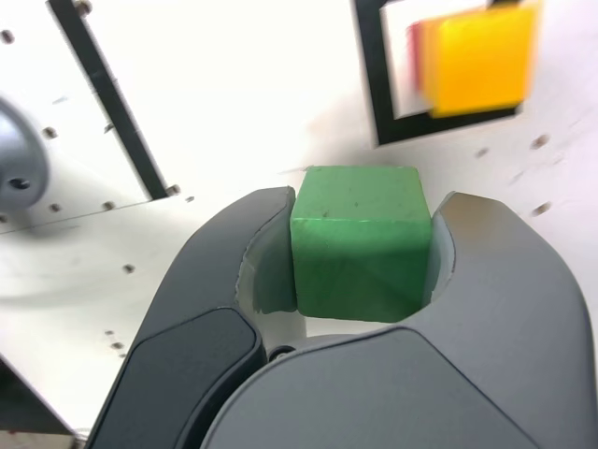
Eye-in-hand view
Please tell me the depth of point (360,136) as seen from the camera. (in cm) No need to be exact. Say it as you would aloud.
Twenty-six centimetres.

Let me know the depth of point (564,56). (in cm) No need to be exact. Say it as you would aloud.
Twenty-three centimetres.

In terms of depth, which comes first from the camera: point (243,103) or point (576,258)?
Point (243,103).

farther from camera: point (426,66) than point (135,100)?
No.

